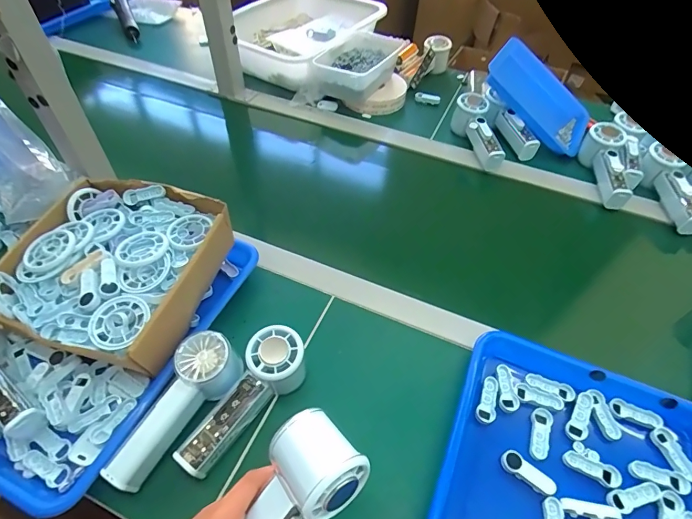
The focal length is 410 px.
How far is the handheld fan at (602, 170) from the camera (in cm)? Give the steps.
Opposite edges: (600, 122), (609, 209)
Physical size ≈ 14.3 cm
Apparent size = √((609 − 600)² + (209 − 122)²) = 87 px
Depth = focal length × physical size ÷ apparent size = 410 × 14.3 ÷ 87 = 67.4 cm
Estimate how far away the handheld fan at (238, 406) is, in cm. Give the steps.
Opposite edges: (297, 332), (190, 474)
Physical size ≈ 18.4 cm
Apparent size = √((297 − 190)² + (474 − 332)²) = 178 px
Depth = focal length × physical size ÷ apparent size = 410 × 18.4 ÷ 178 = 42.4 cm
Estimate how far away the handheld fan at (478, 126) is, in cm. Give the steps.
Opposite edges: (463, 92), (489, 172)
Physical size ≈ 14.7 cm
Apparent size = √((489 − 463)² + (172 − 92)²) = 84 px
Depth = focal length × physical size ÷ apparent size = 410 × 14.7 ÷ 84 = 71.8 cm
